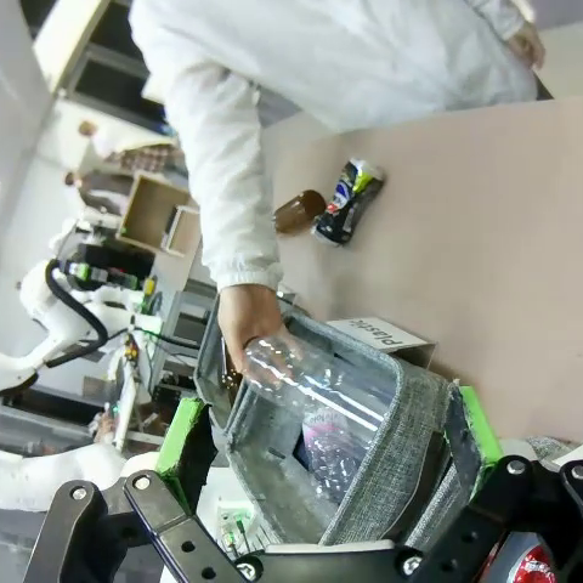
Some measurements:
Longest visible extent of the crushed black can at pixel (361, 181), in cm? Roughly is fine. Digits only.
13

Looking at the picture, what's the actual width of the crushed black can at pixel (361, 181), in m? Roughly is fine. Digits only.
0.05

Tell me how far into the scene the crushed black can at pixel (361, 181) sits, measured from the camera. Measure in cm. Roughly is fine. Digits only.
62

